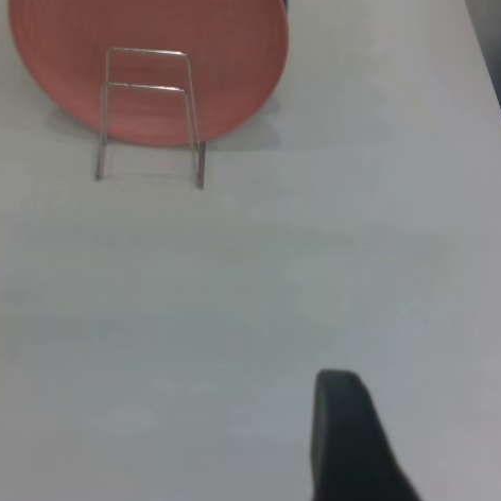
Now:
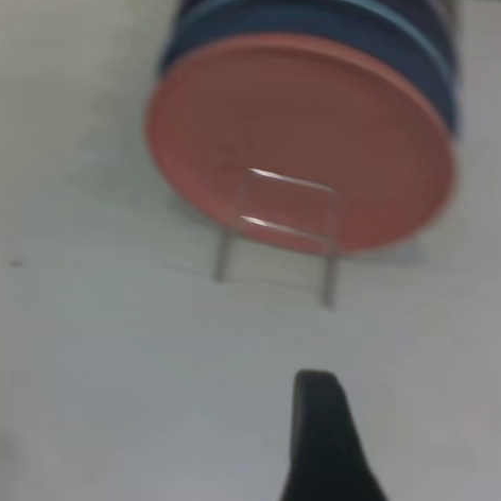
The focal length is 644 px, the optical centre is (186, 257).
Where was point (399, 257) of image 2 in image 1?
[258, 144]
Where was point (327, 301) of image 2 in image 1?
[199, 184]
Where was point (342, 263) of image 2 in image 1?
[209, 153]
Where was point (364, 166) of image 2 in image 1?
[212, 48]
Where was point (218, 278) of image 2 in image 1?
[98, 178]
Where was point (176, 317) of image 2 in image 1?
[62, 214]
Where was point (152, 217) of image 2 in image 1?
[29, 135]
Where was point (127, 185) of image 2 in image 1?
[2, 111]
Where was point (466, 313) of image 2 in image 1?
[320, 180]
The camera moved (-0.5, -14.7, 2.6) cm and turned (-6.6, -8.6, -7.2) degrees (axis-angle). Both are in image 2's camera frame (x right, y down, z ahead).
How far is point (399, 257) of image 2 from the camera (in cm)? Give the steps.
Match in image 1: (258, 144)
Lens distortion: small
With the camera's turn undone = (258, 144) rotated by (6.6, 8.6, 7.2) degrees = (381, 78)
Disparity in y = 78 - 257 = -179 px
Pixels from centre = 78 - 257 = -179 px
Depth = (focal length * move down - pixels from centre * move ahead) / disparity = (644 * (-14.7) - (-179) * 2.6) / (-179) = (-9466.8 - (-465.4)) / (-179) = -9001.4 / (-179) = 50.3 cm
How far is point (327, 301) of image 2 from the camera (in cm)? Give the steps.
Match in image 1: (199, 184)
Lens distortion: small
With the camera's turn undone = (199, 184) rotated by (6.6, 8.6, 7.2) degrees = (312, 114)
Disparity in y = 114 - 301 = -187 px
Pixels from centre = 114 - 257 = -143 px
Depth = (focal length * move down - pixels from centre * move ahead) / disparity = (644 * (-14.7) - (-143) * 2.6) / (-187) = (-9466.8 - (-371.8)) / (-187) = -9095 / (-187) = 48.6 cm
